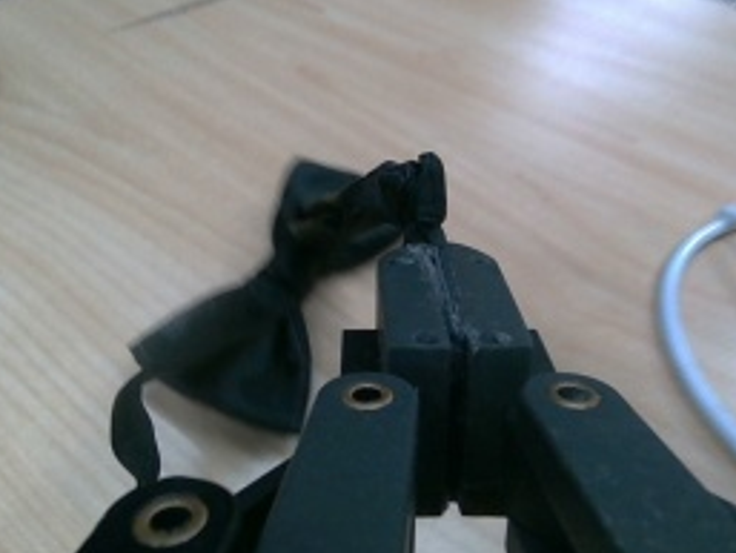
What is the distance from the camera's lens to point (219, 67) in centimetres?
28.4

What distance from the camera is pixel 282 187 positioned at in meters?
0.213

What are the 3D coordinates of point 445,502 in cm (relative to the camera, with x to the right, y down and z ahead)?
(1.1, 3.2, 8.7)

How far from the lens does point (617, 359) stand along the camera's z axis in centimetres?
17.7

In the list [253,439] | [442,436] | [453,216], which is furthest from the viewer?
[453,216]

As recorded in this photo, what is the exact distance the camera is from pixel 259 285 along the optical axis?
0.185 meters

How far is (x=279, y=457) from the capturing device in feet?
0.486

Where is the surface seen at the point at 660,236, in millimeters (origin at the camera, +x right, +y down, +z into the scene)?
(102, -14, 215)

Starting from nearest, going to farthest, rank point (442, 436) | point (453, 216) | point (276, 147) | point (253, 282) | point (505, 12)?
point (442, 436) < point (253, 282) < point (453, 216) < point (276, 147) < point (505, 12)

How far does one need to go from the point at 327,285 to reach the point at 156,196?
0.241 ft

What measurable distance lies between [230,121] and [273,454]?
152mm

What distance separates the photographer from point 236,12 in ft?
1.065

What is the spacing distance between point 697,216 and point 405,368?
18.7 cm

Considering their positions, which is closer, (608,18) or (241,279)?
(241,279)

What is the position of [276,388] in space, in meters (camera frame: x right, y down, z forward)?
(-0.023, 0.028, 0.160)

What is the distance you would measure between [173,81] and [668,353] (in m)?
0.224

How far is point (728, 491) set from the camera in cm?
15.1

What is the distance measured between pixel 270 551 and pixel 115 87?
0.859 feet

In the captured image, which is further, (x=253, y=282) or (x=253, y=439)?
(x=253, y=282)

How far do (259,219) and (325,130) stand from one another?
2.33 inches

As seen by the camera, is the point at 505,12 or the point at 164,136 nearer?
the point at 164,136

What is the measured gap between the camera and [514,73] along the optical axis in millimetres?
292

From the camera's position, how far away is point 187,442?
0.154 metres
